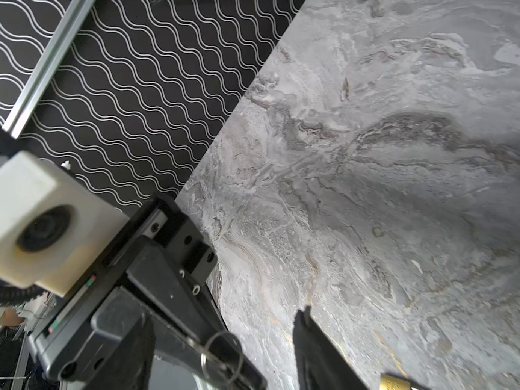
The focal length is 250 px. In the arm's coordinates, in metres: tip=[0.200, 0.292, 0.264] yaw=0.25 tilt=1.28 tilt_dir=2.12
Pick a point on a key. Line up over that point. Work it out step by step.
Key: at (221, 356)
Where the gripper would land: (407, 372)
Gap right in the image ~ -0.018 m
Gap up in the image ~ -0.006 m (measured parallel to the ground, though from here the point appears above the landing spot)
Image right, in the arm's axes = (cos(yaw), sin(yaw)) = (cos(0.25), sin(0.25)) = (0.969, 0.247)
Image up, in the arm's axes = (-sin(yaw), cos(yaw)) = (-0.247, 0.969)
Move = gap right * image right + gap up * image up = -0.018 * (0.969, 0.247) + (-0.006) * (-0.247, 0.969) = (-0.016, -0.010) m
Goal = tip + move = (0.200, 0.292) + (-0.016, -0.010) = (0.184, 0.282) m
Distance to move = sqrt((-0.016)**2 + (-0.010)**2) = 0.019 m
Lined up already (within 0.02 m)? 0.019 < 0.02, so yes
